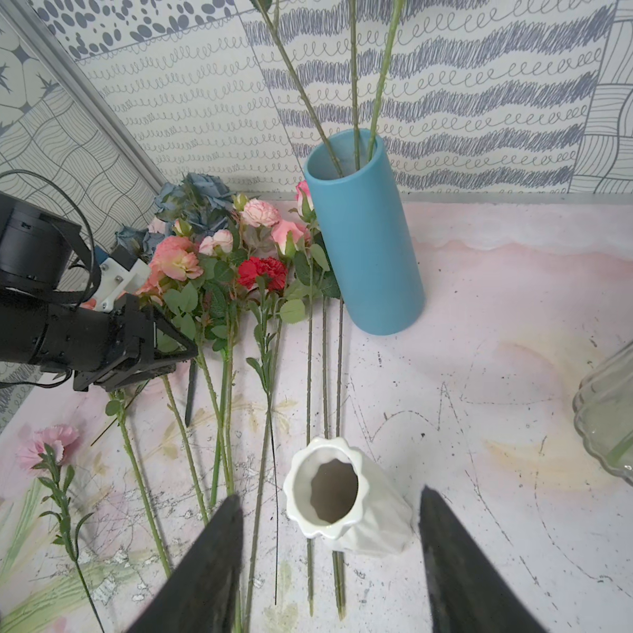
Q: Under the rule 'ignore the blue vase near column 357, row 203 unless it is the nearer of it and the red carnation to the lens', is the blue vase near column 357, row 203 ignored?
A: No.
Q: If paint floods the photo upward from the bottom, does the white vase near column 326, row 493 stay clear of it longer than the red carnation?
A: No.
